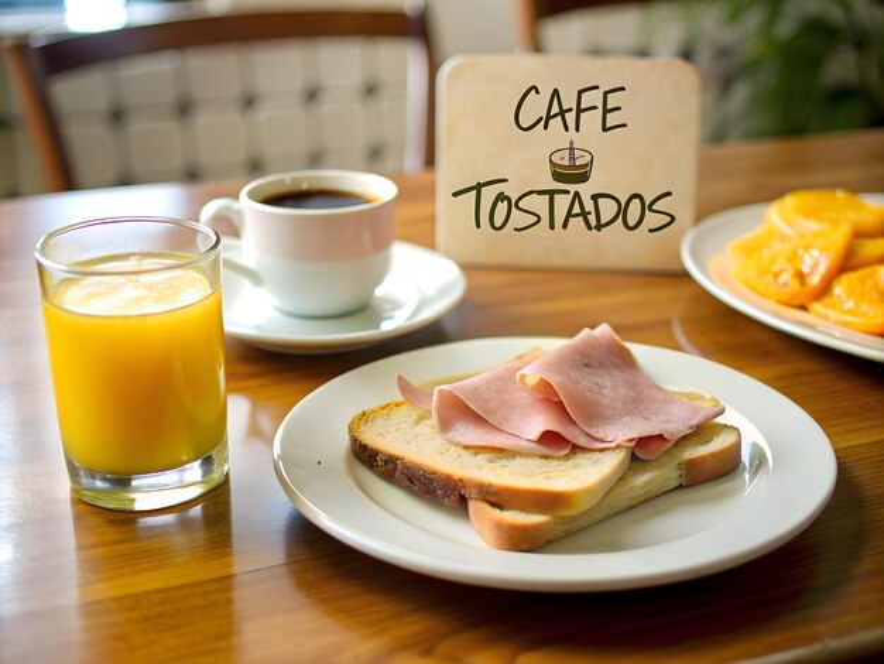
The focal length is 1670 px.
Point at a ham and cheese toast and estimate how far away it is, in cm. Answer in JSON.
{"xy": [547, 441], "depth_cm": 70.8}
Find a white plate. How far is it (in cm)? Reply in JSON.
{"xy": [595, 550], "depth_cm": 66.7}
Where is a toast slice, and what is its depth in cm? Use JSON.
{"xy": [479, 469], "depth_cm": 69.4}
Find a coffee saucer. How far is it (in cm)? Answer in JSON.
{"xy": [370, 325], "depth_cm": 88.7}
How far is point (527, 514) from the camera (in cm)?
66.4
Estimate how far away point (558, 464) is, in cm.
69.4
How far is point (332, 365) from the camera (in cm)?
85.0
